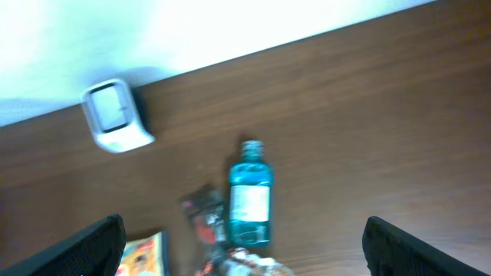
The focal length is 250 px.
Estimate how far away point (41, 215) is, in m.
0.528
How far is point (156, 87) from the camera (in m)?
0.543
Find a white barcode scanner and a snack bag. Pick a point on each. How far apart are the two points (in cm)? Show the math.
White barcode scanner: at (120, 133), depth ≈ 46.3 cm
Snack bag: at (143, 259), depth ≈ 42.9 cm
Gap across the image ≈ 22.6 cm
Depth gap = 46.3 - 42.9 = 3.4 cm
Total distance = √(gap across the image² + depth gap²) = √(22.6² + 3.4²) = 22.9 cm
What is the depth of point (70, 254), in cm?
6.6
